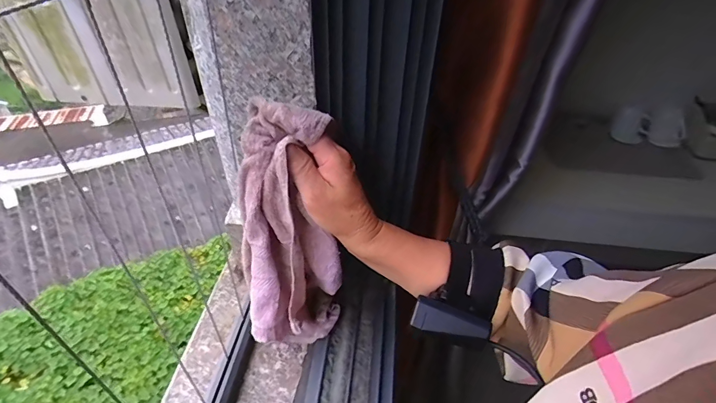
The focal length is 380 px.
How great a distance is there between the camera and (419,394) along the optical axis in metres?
1.149

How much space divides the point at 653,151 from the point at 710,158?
133 millimetres

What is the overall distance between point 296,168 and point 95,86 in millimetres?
498

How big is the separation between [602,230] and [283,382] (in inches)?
34.92

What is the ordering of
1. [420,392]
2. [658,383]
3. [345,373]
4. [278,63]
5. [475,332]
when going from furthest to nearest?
[420,392] > [345,373] > [278,63] > [475,332] > [658,383]

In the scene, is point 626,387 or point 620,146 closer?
point 626,387

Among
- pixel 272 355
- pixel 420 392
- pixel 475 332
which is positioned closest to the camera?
pixel 475 332

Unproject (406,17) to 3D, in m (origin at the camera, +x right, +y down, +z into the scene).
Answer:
(0.041, -0.156, 0.324)

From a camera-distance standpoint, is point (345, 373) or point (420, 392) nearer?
point (345, 373)

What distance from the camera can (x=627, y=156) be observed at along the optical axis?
118.4cm

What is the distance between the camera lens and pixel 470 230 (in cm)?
75.8

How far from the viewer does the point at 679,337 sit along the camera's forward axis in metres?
0.206

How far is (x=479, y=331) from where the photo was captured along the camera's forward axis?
33.8 centimetres

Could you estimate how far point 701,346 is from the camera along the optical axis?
0.195 meters

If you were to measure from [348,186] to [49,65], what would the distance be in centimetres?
58.2

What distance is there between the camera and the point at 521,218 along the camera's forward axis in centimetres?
99.9

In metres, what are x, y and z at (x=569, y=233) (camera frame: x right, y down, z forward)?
(0.555, 0.084, 1.006)

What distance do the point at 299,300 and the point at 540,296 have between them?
233 mm

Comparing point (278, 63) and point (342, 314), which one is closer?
point (278, 63)

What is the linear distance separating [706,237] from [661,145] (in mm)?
345

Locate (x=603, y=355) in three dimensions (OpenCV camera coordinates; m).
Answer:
(0.152, 0.096, 0.238)

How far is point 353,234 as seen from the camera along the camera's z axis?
1.167ft

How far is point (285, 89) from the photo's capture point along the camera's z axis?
409 millimetres
